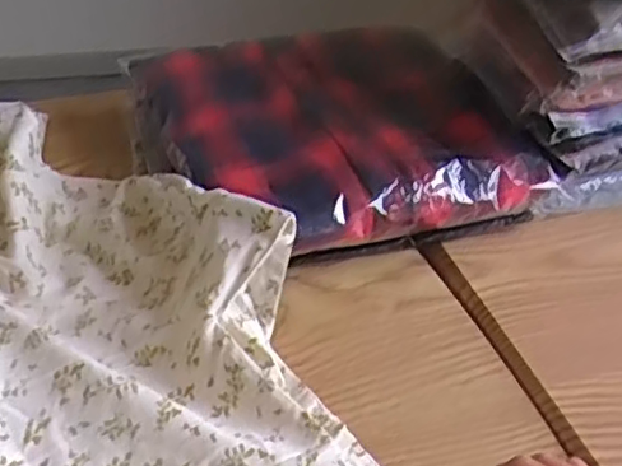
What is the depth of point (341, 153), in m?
0.575
